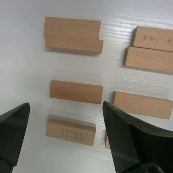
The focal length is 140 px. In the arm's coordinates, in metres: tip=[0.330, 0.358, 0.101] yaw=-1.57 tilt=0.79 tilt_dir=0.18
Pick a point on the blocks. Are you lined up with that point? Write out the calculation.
Blocks: pixel (76, 92)
Spot straight below the gripper: (74, 97)
Error right in the image: about 0.003 m
Error up in the image: about 0.008 m
Image right, in the arm's axes = (cos(yaw), sin(yaw)) = (cos(-1.57), sin(-1.57)) = (0.001, -1.000)
Image up, in the arm's axes = (-sin(yaw), cos(yaw)) = (1.000, 0.001)
Move = error right * image right + error up * image up = 0.003 * (0.001, -1.000) + 0.008 * (1.000, 0.001) = (0.008, -0.003) m
New position = tip + move = (0.330, 0.358) + (0.008, -0.003) = (0.338, 0.355) m
Length of the move = sqrt(0.008^2 + (-0.003)^2) = 0.009 m
Lined up (within 0.02 m)? 0.009 < 0.02, so yes
